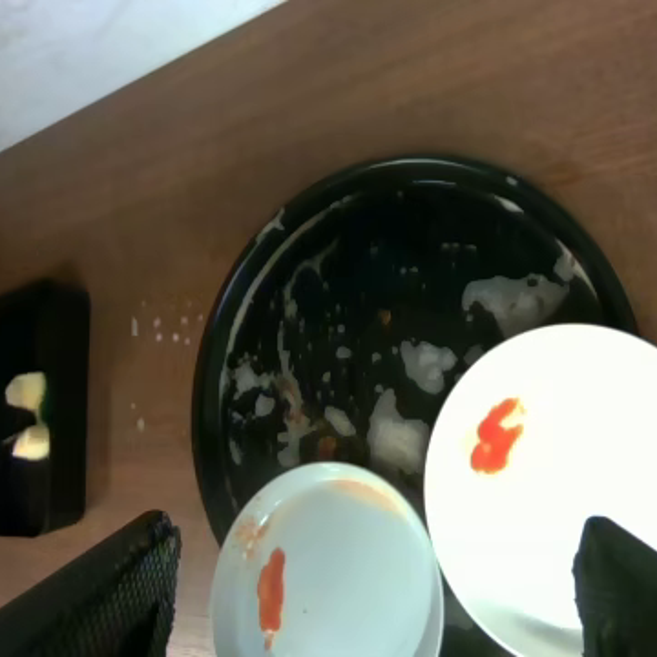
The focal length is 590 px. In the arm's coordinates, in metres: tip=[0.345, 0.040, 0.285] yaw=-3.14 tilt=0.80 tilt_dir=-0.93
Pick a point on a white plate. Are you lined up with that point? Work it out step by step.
White plate: pixel (623, 453)
Where the gripper would land, going straight down: (634, 470)
Gap right in the picture ~ -0.006 m
Gap up in the picture ~ 0.010 m
Picture right, in the arm's axes = (cos(yaw), sin(yaw)) = (cos(-3.14), sin(-3.14)) = (-1.000, -0.002)
Picture up, in the arm's axes = (-sin(yaw), cos(yaw)) = (0.002, -1.000)
Move = gap right * picture right + gap up * picture up = -0.006 * (-1.000, -0.002) + 0.010 * (0.002, -1.000) = (0.006, -0.010) m
Goal = tip + move = (0.345, 0.040) + (0.006, -0.010) = (0.351, 0.030) m
Distance to move = sqrt(0.006**2 + (-0.010)**2) = 0.012 m
Lined up (within 0.02 m)? 0.012 < 0.02, so yes
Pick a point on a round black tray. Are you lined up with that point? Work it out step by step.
Round black tray: pixel (347, 285)
Where the gripper would land, going straight down: (634, 470)
Gap right in the picture ~ -0.203 m
Gap up in the picture ~ 0.136 m
Picture right, in the arm's axes = (cos(yaw), sin(yaw)) = (cos(-3.14), sin(-3.14)) = (-1.000, -0.002)
Picture up, in the arm's axes = (-sin(yaw), cos(yaw)) = (0.002, -1.000)
Move = gap right * picture right + gap up * picture up = -0.203 * (-1.000, -0.002) + 0.136 * (0.002, -1.000) = (0.203, -0.136) m
Goal = tip + move = (0.345, 0.040) + (0.203, -0.136) = (0.548, -0.096) m
Distance to move = sqrt(0.203**2 + (-0.136)**2) = 0.244 m
Lined up (within 0.02 m)? 0.244 >= 0.02, so no
